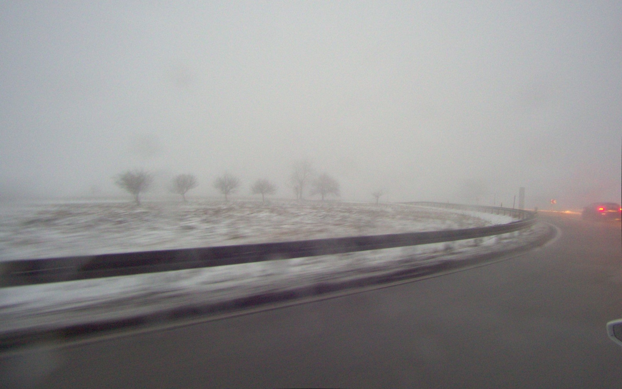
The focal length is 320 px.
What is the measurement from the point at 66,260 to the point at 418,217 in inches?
822

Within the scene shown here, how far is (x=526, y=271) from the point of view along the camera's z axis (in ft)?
22.5

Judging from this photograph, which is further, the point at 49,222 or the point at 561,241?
the point at 49,222

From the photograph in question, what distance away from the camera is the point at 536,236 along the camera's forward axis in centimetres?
1358

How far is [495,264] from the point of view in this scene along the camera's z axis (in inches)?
300

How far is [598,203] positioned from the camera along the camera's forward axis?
81.6 ft

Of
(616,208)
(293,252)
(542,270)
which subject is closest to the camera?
(293,252)

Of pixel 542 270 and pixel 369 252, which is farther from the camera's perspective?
pixel 369 252

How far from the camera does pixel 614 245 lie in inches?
440

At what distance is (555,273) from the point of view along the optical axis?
673 cm

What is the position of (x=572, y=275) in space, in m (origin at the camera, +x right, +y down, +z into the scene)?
(5.33, 1.56, 6.57)

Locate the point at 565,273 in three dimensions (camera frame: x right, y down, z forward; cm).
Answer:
(539, 158, 683)

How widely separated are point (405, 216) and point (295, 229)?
12.2 m

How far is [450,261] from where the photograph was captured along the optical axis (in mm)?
7964

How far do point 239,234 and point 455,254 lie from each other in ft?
23.6

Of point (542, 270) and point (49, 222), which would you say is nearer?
point (542, 270)

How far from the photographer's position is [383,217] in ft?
69.3

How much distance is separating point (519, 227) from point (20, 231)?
65.1ft

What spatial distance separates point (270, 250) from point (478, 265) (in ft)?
16.1

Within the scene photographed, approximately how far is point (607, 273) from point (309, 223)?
1137 cm

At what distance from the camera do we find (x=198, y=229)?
44.0 feet

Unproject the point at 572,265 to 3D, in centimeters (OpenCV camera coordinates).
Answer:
(618, 158, 761)

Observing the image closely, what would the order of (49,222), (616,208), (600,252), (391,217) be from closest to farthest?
(600,252), (49,222), (391,217), (616,208)
